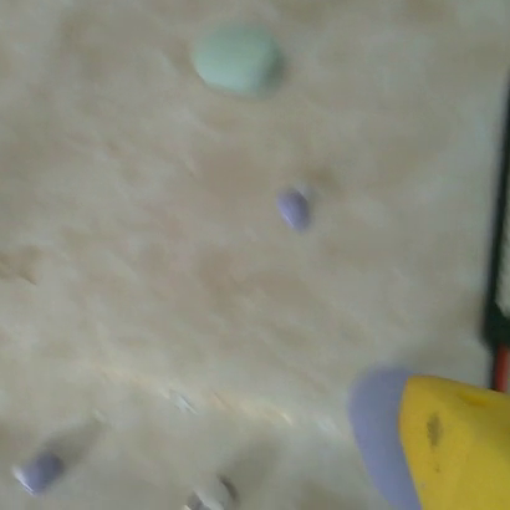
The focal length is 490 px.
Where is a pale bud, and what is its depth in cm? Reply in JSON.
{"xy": [214, 491], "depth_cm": 24.6}
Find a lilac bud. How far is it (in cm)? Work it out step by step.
Pixel: (291, 208)
Opposite edges: (286, 190), (305, 228)
Size in the image = sqrt((305 - 286)**2 + (228 - 190)**2) = 42 px
Physical size ~ 2.5 cm
Depth = focal length * physical size / size in the image = 490 * 2.5 / 42 = 29.2 cm
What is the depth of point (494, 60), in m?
0.277
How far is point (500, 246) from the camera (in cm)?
22.5
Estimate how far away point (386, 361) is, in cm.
24.0
